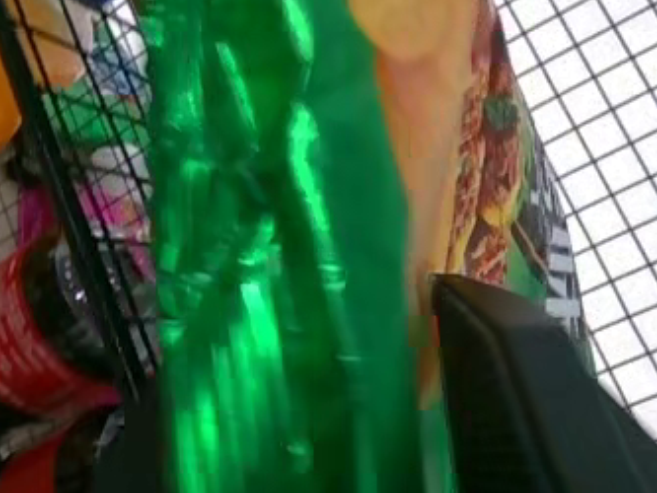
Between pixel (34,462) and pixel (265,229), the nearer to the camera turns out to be pixel (265,229).
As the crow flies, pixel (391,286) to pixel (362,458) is 1.4 cm.
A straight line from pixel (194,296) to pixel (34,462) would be 20.5 cm long.
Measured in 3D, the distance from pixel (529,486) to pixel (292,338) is 2.3 cm.
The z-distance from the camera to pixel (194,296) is 6.3 cm.
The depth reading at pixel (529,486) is 6.4 cm.
